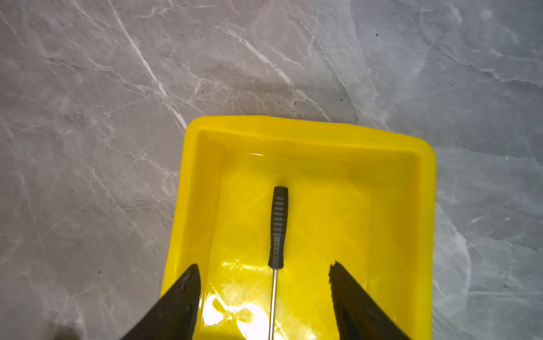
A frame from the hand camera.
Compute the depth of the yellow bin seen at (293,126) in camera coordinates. 14.5 centimeters
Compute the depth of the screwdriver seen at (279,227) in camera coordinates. 19.0 centimeters
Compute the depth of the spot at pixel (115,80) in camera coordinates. 25.2 centimeters
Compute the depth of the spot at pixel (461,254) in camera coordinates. 18.6 centimeters
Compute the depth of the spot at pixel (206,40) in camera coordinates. 24.5 centimeters
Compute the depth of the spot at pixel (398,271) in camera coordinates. 14.2 centimeters
